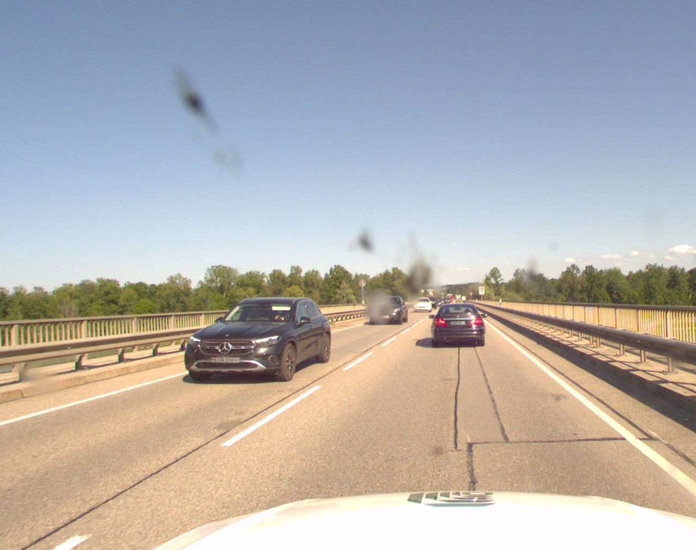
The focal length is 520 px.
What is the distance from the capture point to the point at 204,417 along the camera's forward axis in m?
7.27

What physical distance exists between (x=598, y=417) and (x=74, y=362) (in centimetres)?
999

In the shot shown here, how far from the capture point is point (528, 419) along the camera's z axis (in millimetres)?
6225

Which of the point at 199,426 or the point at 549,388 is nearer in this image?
the point at 199,426

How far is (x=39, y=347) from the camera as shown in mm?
10112

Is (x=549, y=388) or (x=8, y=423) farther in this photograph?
(x=549, y=388)

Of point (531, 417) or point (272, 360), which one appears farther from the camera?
point (272, 360)

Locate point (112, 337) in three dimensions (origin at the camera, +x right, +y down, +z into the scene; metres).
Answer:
(-4.75, 1.31, 12.00)

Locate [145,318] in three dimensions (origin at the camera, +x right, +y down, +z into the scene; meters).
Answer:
(-5.41, 1.21, 15.84)

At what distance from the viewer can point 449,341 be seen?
596 inches

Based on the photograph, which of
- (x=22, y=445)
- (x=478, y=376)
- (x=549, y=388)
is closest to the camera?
(x=22, y=445)

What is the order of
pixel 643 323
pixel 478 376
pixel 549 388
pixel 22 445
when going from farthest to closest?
pixel 643 323, pixel 478 376, pixel 549 388, pixel 22 445

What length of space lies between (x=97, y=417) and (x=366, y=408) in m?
3.50

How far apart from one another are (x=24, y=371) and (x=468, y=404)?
7.83 meters

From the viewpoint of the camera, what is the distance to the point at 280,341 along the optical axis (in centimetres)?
1038

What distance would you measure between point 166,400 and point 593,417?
20.8ft

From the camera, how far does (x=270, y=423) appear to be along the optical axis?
6779mm

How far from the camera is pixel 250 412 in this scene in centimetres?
757

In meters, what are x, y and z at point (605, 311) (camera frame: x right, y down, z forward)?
(8.31, 1.13, 15.59)

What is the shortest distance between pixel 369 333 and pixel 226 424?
17.0m

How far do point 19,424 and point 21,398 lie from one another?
2.14 metres

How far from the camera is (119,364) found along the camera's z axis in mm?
12387

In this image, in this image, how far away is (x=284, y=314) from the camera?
44.1 feet
